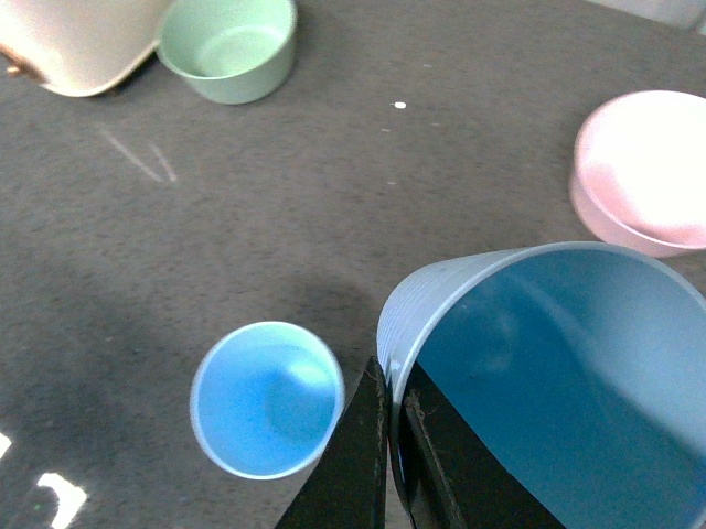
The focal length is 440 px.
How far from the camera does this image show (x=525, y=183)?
0.34 m

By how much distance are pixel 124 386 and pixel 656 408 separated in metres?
0.31

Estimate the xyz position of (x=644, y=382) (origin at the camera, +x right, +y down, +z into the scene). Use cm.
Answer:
(8.0, 3.1, 11.9)

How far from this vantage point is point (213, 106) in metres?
0.40

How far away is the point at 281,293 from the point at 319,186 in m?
0.09

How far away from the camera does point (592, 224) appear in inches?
11.97

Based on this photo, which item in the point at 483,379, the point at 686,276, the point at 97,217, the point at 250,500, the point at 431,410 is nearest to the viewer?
the point at 431,410

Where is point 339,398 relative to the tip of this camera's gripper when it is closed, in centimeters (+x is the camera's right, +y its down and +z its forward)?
(-1.5, 4.6, 13.1)

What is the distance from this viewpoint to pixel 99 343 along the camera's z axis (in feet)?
1.05

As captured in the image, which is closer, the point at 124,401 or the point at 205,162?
the point at 124,401

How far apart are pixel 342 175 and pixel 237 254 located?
104mm

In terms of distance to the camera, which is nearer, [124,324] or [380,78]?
[124,324]

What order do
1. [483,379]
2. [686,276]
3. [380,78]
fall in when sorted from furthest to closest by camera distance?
[380,78] > [686,276] > [483,379]

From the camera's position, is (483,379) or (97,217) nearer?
(483,379)

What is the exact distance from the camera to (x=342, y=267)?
12.84 inches

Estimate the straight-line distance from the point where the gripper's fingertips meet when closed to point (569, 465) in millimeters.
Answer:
72

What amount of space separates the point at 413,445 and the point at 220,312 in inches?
10.50

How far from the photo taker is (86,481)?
0.29 metres

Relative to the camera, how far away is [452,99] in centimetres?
37.4

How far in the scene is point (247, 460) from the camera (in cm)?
22.6

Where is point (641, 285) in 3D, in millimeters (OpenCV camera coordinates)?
(70, 4, 106)

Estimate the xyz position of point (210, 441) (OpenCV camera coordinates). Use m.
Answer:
(-0.072, 0.087, 0.220)

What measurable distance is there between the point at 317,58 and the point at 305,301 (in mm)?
235

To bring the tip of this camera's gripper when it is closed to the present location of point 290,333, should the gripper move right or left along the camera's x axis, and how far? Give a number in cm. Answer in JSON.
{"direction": "left", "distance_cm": 4.1}

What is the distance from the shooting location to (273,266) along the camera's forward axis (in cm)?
33.1

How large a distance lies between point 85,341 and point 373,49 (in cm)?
34.6

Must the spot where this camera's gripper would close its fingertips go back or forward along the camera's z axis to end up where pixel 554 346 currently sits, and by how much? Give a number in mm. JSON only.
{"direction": "forward", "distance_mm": 51}
